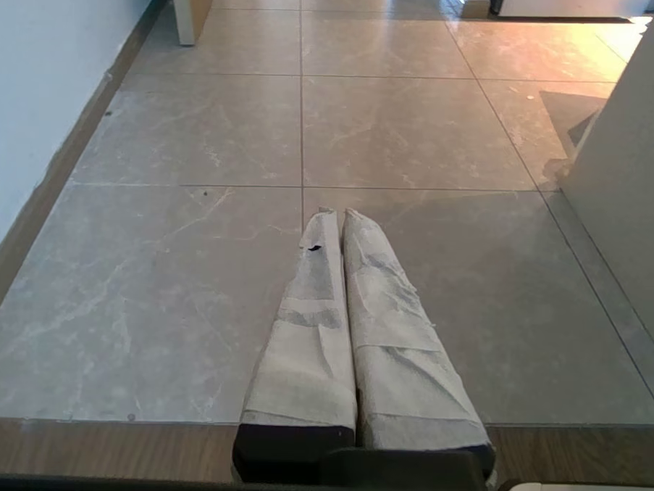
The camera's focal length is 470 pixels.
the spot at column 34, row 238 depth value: 100.0 centimetres
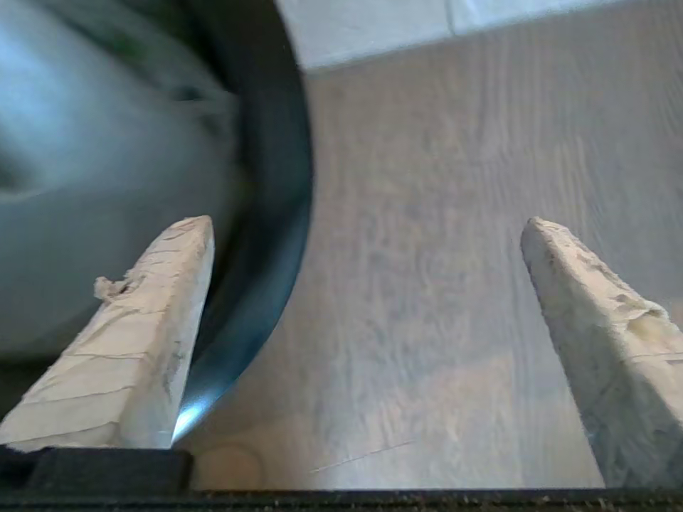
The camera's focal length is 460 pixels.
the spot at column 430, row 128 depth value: 48.0 centimetres
